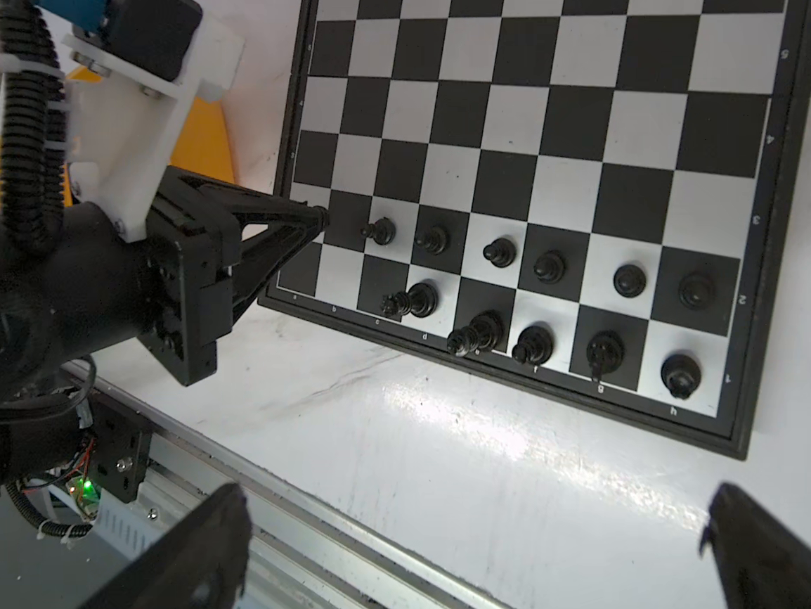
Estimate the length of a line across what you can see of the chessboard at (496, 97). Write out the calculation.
Physical size ≈ 31.4 cm
Edges: (294, 63), (798, 150)
Apparent size = √((798 - 294)² + (150 - 63)²) = 511 px
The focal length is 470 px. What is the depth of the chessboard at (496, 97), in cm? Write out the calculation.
Distance = focal length × physical size / apparent size = 470 × 31.4 / 511 = 28.9 cm
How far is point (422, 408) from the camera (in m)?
0.311
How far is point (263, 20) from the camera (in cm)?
38.6
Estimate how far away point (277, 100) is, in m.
0.376
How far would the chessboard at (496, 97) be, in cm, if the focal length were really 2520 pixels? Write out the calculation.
Distance = focal length × physical size / apparent size = 2520 × 31.4 / 511 = 154.8 cm
